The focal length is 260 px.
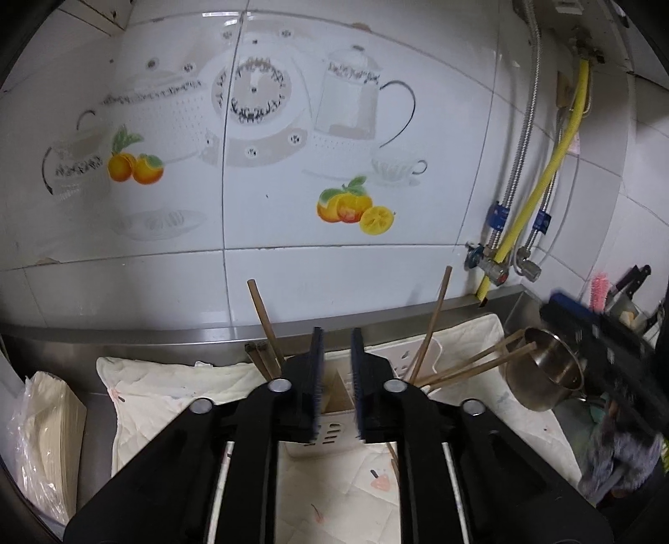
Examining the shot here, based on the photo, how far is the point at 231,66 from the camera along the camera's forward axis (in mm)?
162

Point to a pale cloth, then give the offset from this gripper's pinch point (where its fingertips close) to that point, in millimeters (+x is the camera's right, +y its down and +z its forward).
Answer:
(176,389), offset (-209, 120, 131)

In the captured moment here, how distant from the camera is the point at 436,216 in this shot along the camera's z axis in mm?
333

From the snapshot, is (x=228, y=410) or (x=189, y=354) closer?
(x=228, y=410)

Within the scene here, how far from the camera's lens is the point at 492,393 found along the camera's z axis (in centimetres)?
38.2

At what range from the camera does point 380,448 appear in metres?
0.29

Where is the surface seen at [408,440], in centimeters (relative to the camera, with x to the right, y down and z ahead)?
(1.8, 4.4, 5.4)

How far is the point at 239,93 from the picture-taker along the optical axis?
18.0cm

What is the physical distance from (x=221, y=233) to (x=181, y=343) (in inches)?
5.81

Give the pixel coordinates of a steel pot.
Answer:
[548,373]

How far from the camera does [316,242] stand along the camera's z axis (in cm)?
29.2

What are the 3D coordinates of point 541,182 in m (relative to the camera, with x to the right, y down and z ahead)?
(0.330, -0.142, 0.301)

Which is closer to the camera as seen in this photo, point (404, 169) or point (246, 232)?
point (246, 232)

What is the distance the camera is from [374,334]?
376 mm

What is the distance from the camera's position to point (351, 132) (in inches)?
9.32

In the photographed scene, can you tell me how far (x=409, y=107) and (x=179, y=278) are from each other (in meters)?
0.32

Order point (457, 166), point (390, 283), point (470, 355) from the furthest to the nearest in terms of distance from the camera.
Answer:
1. point (470, 355)
2. point (390, 283)
3. point (457, 166)

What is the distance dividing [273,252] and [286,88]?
0.570 feet

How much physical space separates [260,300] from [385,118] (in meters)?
0.22

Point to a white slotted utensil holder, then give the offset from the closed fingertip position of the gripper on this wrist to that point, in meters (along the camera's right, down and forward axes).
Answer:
(335, 433), offset (-0.002, 0.138, 0.103)
